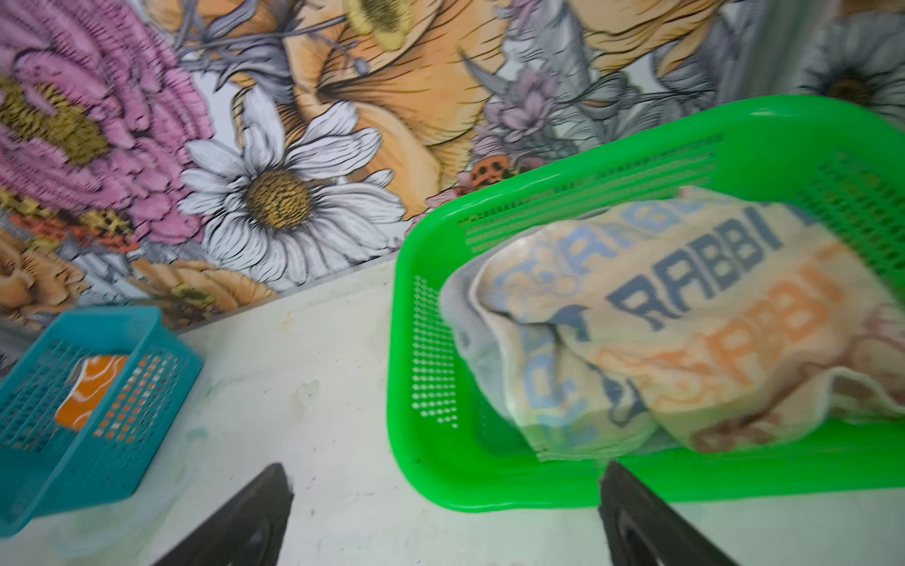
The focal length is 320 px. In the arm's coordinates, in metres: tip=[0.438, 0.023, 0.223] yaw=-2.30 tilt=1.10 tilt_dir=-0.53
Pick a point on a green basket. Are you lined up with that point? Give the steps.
Green basket: pixel (489, 489)
Where the gripper would land, going straight down: (515, 503)
Error right in the image ~ -0.015 m
Error up in the image ~ 0.007 m
Image right, in the arm's axes = (cos(yaw), sin(yaw)) = (cos(-2.30), sin(-2.30)) = (-0.666, -0.746)
Image up, in the arm's axes = (-sin(yaw), cos(yaw)) = (0.746, -0.666)
Move = error right * image right + error up * image up = -0.015 * (-0.666, -0.746) + 0.007 * (0.746, -0.666) = (0.015, 0.007) m
Target = tip + move = (0.438, 0.023) + (0.015, 0.007) = (0.453, 0.030) m
Distance to move = sqrt(0.015**2 + 0.007**2) = 0.017 m
Lined up (within 0.02 m)? 0.017 < 0.02, so yes
